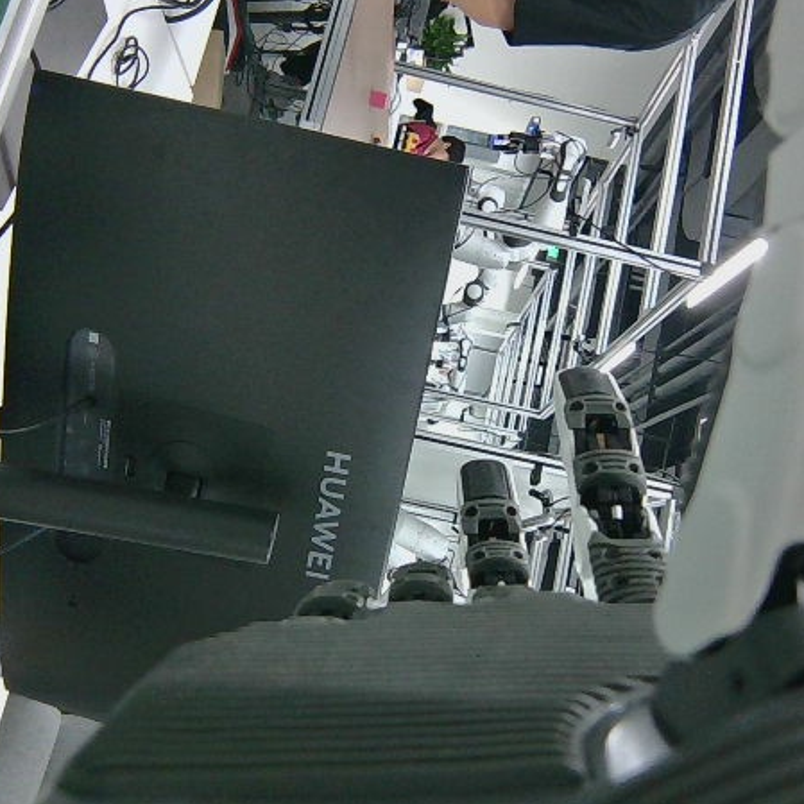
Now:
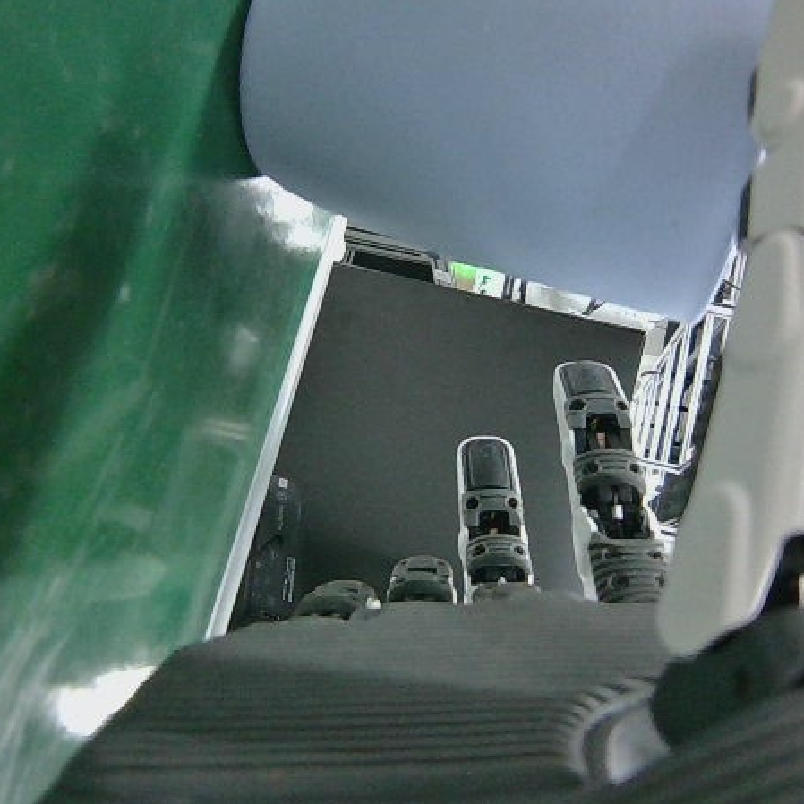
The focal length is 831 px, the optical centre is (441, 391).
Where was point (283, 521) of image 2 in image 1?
[95, 381]
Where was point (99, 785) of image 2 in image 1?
on the gripper
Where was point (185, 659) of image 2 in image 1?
on the gripper
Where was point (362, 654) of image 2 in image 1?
on the gripper
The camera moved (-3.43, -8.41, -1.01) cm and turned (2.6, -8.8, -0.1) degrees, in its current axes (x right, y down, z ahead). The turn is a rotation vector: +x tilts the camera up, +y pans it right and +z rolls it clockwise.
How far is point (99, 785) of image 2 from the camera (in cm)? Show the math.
Same point in image 1: it moves with the camera, so can't triangulate
Depth ≈ 7.9 cm
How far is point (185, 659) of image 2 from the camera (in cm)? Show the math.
Same point in image 1: it moves with the camera, so can't triangulate
Depth ≈ 9.6 cm
